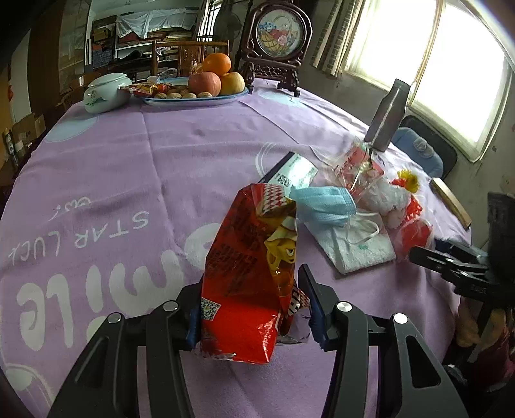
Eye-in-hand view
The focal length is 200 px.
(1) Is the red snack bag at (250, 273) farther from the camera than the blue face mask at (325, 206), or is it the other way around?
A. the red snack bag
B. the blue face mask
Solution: B
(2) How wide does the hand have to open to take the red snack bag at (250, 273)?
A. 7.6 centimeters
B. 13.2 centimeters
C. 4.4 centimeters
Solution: C
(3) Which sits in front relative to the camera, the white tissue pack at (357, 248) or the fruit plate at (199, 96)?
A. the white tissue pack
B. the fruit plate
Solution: A
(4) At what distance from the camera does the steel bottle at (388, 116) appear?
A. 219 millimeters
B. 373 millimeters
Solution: B
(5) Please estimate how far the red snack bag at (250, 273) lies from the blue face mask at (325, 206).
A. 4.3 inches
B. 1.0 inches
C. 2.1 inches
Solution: A
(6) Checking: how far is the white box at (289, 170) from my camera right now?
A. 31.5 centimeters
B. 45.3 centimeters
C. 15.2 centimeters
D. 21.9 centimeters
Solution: D
